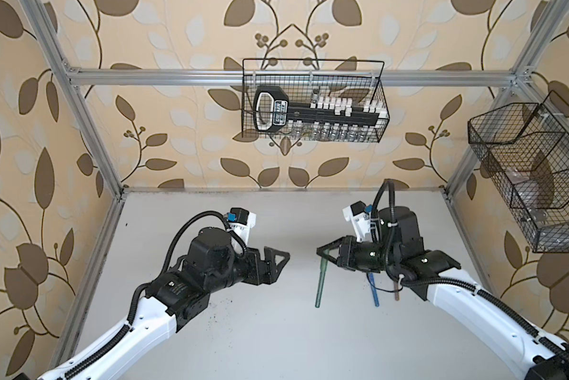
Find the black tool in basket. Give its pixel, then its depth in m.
(274, 110), 0.847 m
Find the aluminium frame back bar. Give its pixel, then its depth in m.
(75, 77), 0.930 m
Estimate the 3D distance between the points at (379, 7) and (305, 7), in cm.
17.1
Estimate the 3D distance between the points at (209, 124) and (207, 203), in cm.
27.6
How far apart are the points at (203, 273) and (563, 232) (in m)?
0.653
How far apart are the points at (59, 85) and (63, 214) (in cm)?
34.5
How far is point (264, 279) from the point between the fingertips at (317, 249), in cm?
18.8
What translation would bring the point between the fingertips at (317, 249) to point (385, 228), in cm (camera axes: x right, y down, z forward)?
9.8, -5.0, -16.8
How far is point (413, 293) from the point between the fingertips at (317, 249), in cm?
24.6
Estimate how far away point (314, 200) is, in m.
1.219
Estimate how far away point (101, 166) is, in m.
1.159
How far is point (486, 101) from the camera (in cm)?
100.0
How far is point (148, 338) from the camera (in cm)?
48.8
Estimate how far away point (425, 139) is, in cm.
110.0
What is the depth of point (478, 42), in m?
0.874
